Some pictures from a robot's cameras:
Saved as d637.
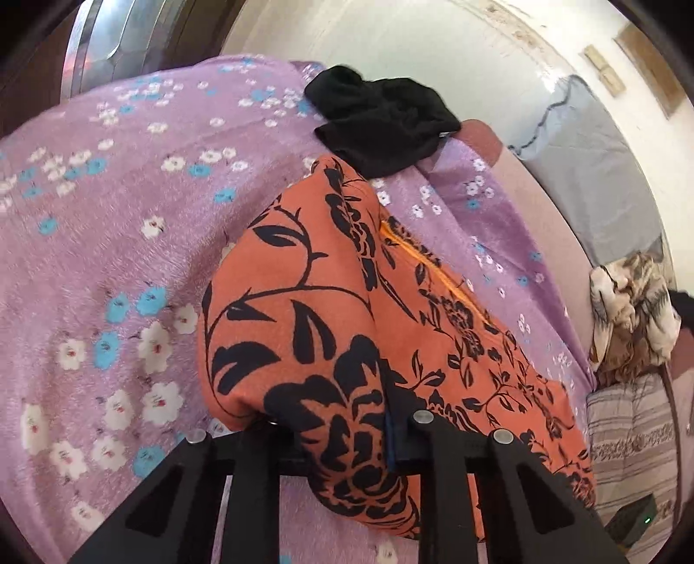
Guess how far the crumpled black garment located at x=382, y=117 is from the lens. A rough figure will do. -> 36 cm.
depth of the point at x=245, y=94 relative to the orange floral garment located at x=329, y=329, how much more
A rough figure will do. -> 25 cm.
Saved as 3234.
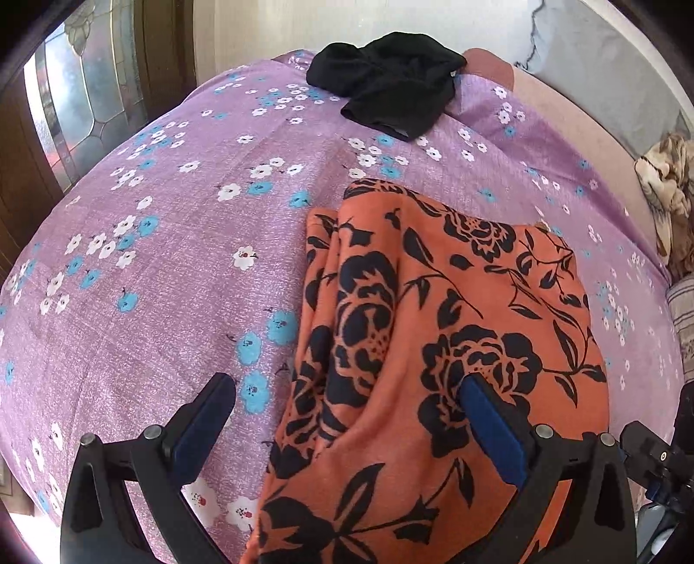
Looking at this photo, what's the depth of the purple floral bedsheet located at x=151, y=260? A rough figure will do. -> 17 cm.
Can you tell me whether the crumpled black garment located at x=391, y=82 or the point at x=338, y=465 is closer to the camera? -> The point at x=338, y=465.
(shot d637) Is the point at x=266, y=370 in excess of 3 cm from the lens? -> Yes.
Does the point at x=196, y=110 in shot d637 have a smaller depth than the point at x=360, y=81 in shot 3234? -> Yes.
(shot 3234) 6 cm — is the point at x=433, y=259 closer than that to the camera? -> No.
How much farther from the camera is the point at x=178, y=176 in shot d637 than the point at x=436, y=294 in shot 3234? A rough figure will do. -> 6 cm.
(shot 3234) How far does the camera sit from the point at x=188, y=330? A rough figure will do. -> 15 cm.
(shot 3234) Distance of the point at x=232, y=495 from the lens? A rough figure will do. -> 10 cm.
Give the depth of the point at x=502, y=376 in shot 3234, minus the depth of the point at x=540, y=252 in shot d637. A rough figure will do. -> -34 cm.
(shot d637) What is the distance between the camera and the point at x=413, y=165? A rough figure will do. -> 46 cm.
